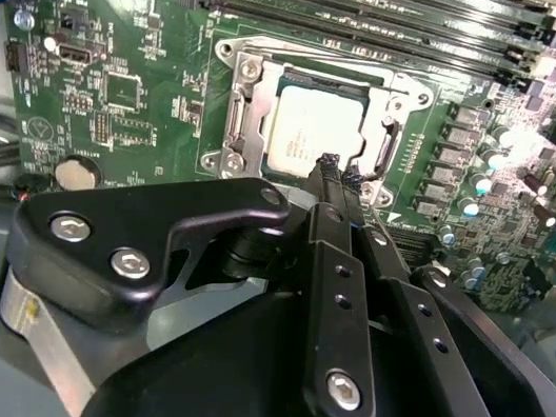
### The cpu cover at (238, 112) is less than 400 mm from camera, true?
Yep

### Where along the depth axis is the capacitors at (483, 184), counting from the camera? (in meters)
0.207 m from the camera.

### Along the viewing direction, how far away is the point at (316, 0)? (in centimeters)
I'd estimate 17.4 cm.

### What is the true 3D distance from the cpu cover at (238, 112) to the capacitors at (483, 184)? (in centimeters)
About 12.7 cm.

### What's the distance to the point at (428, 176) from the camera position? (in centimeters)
21.3 cm, roughly.

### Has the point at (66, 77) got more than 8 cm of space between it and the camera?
Yep

